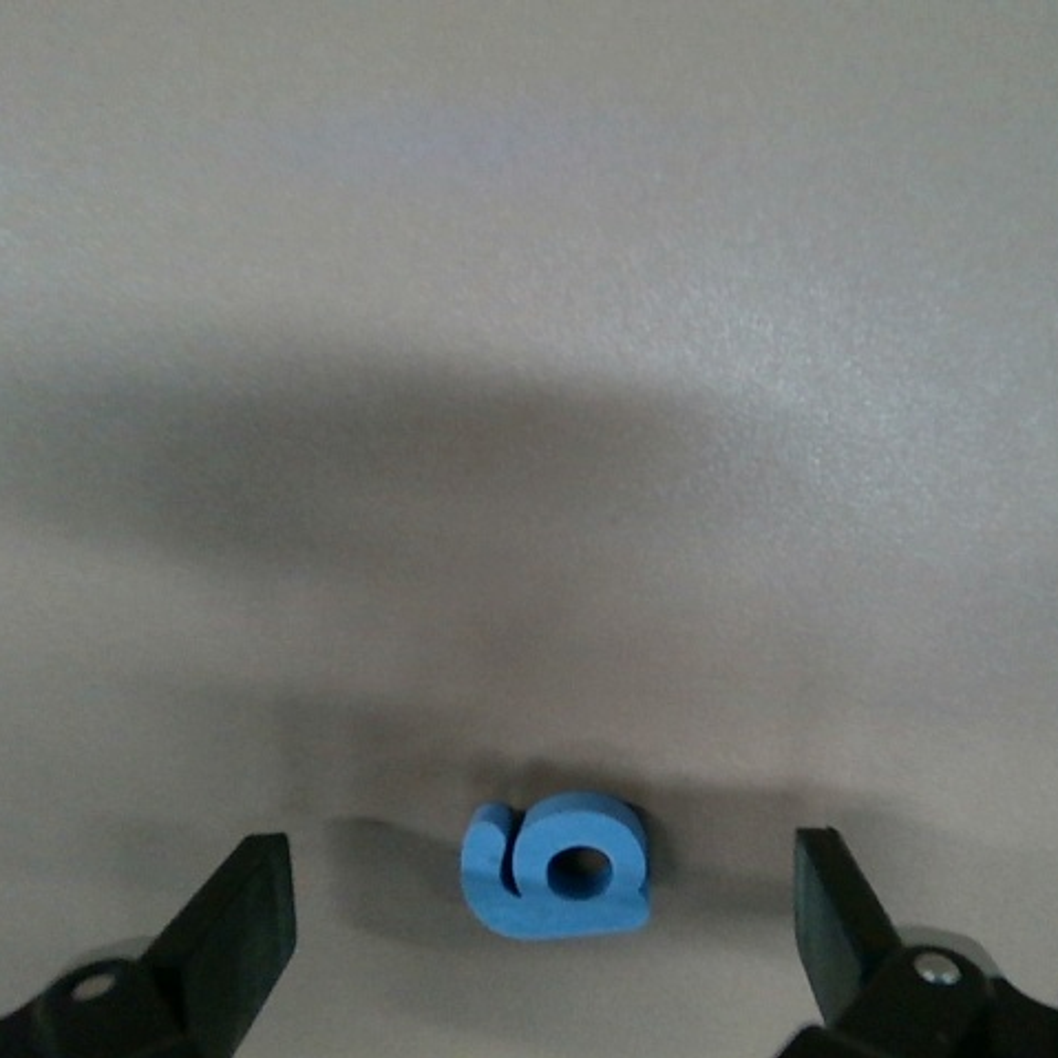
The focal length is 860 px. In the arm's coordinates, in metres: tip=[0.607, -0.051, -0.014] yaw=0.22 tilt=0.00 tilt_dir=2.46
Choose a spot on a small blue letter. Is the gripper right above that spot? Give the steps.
Small blue letter: pixel (555, 866)
Going straight down, the gripper lands at: (544, 844)
Gap right in the picture ≈ 0.003 m
Gap up in the picture ≈ 0.000 m
Picture right, in the arm's axes = (cos(yaw), sin(yaw)) = (cos(0.22), sin(0.22)) = (0.976, 0.218)
Picture up, in the arm's axes = (-sin(yaw), cos(yaw)) = (-0.218, 0.976)
Move = gap right × picture right + gap up × picture up = 0.003 × (0.976, 0.218) + 0.000 × (-0.218, 0.976) = (0.003, 0.001) m
New position = tip + move = (0.607, -0.051) + (0.003, 0.001) = (0.610, -0.050) m
Length of the move = √(0.003² + 0.001²) = 0.003 m
Lined up (within 0.02 m)? 0.003 < 0.02, so yes
